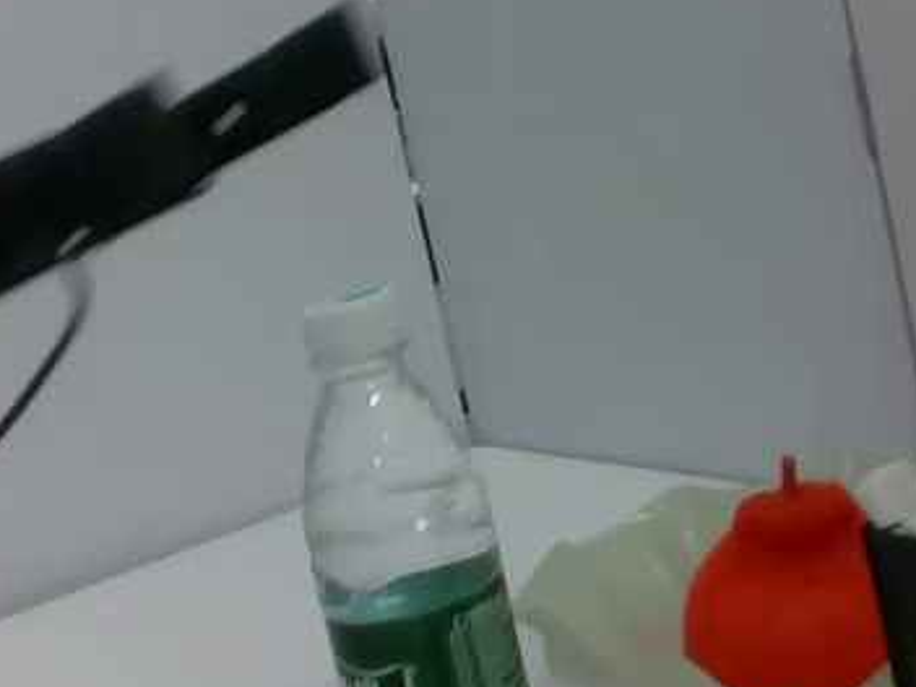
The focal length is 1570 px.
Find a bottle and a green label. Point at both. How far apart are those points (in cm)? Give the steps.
Bottle: pixel (396, 519), depth ≈ 48.9 cm
Green label: pixel (433, 685), depth ≈ 48.9 cm
Gap in the image plane ≈ 5.2 cm
Depth gap = 48.9 - 48.9 = 0.0 cm
Total distance = sqrt(gap in the image plane^2 + depth gap^2) = sqrt(5.2^2 + 0.0^2) = 5.2 cm
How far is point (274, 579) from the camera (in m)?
0.86
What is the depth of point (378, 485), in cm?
49.1
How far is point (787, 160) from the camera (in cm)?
74.9
